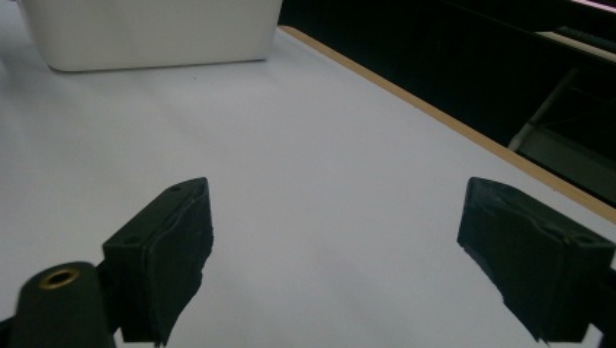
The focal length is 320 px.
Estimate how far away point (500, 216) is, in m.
0.081
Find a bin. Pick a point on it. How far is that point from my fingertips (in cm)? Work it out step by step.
Where the fingertips would meet: pixel (332, 192), depth: about 11.2 cm
Bin: pixel (153, 34), depth: about 33.3 cm
Ahead = object depth - fingertip depth = 33.3 - 11.2 = 22.1 cm
Right of the fingertips: about -17.2 cm
Down from the fingertips: about -15.5 cm
Total distance = sqrt(ahead^2 + right^2 + down^2) = sqrt(22.1^2 + (-17.2)^2 + (-15.5)^2) = 32.0 cm
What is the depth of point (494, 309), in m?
0.210
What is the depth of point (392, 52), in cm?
152.5
